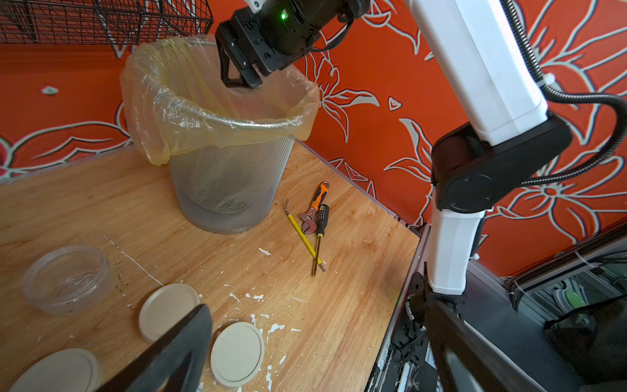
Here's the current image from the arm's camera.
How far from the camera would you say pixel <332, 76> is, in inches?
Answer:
28.8 in
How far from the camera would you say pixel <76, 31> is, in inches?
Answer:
15.0 in
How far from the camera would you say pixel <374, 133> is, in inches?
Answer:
28.8 in
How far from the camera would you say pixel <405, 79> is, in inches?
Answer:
24.2 in
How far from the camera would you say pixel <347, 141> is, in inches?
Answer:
31.4 in
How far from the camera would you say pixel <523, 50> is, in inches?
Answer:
8.0 in
